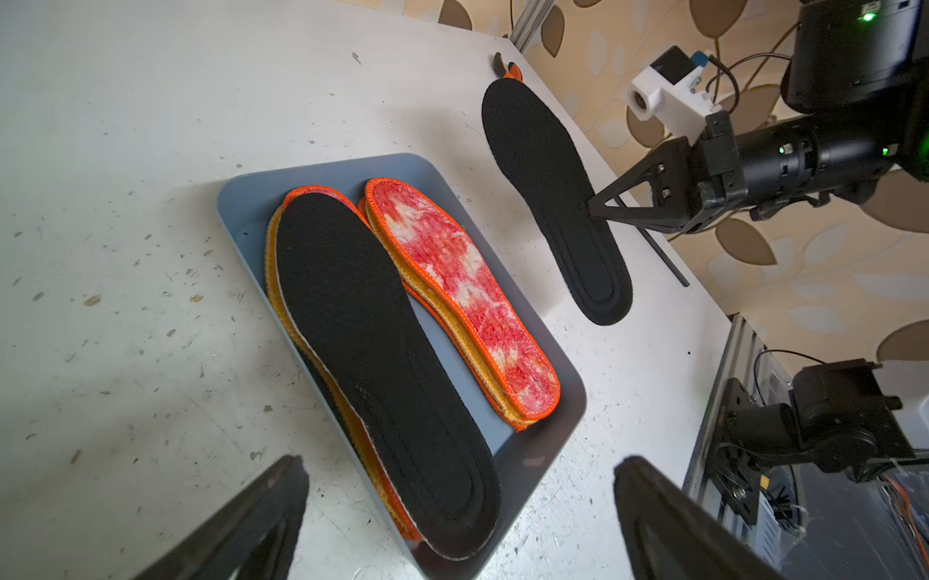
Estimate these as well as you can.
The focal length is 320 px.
In the real world, how long is the black insole at column 530, row 141?
[A] 23.3 centimeters
[B] 9.7 centimeters
[C] 15.0 centimeters
[A]
Would the black insole at column 530, row 141 go between two walls 3 centimeters apart?
[A] No
[B] Yes
[A]
Depth estimate for the black insole at column 530, row 141, please.
[A] 59.2 centimeters
[B] 29.8 centimeters
[B]
